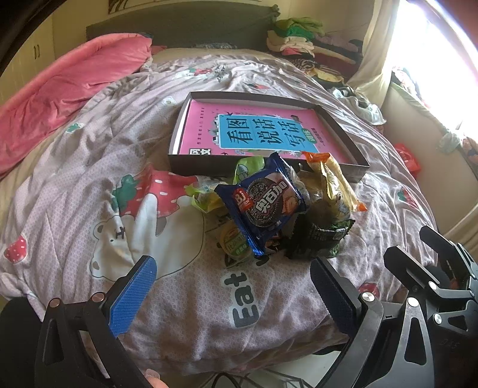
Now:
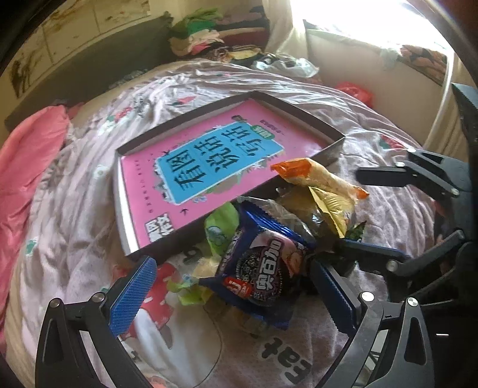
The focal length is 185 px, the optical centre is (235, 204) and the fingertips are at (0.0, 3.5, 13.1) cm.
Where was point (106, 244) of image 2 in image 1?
[148, 150]
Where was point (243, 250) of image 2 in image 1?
[259, 177]
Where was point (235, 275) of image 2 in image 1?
[246, 189]
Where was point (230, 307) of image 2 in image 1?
[225, 222]
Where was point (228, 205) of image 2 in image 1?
[261, 158]
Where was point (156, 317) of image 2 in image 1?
[162, 208]
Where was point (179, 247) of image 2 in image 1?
[209, 172]
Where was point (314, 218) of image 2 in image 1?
[316, 194]
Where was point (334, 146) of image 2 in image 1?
[356, 168]
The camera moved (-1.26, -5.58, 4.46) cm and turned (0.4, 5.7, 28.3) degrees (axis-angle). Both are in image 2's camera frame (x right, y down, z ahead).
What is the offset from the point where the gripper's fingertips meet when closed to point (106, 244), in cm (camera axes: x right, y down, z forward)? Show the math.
Same point in image 1: (148, 150)
Lens distortion: too large to triangulate
Depth by eye ≈ 18.9 cm
Right of the camera ≈ -16.4 cm
Down from the camera ≈ 5.1 cm
From the fingertips = (right, down, depth) - fingertips = (-16.4, 5.1, 18.9) - (0.0, 3.5, 13.1) = (-16.4, 1.6, 5.8) cm
Would closing now pinch that exact spot? no
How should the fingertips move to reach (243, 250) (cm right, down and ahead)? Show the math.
Same point in image 1: (259, 177)
Lens distortion: small
Corrected for the turn = (259, 177) rotated by (-0.4, -5.7, -28.3) degrees = (226, 175)
Shift in y = 175 - 250 = -75 px
Pixels from centre = 175 - 204 = -29 px
Depth = (focal length * move down - pixels from centre * move ahead) / shift = (185 * (-5.58) - (-29) * 4.46) / (-75) = (-1032.3 - (-129.34)) / (-75) = -902.96 / (-75) = 12.0 cm
Right of the camera = (x - centre x) * depth / focal length = (243 - 235) * 12.0 / 185 = 0.5 cm
Down from the camera = (y - centre y) * depth / focal length = (250 - 204) * 12.0 / 185 = 3.0 cm
From the fingertips = (right, down, depth) - fingertips = (0.5, 3.0, 12.0) - (0.0, 3.5, 13.1) = (0.5, -0.5, -1.1) cm
Would closing now pinch that exact spot? yes
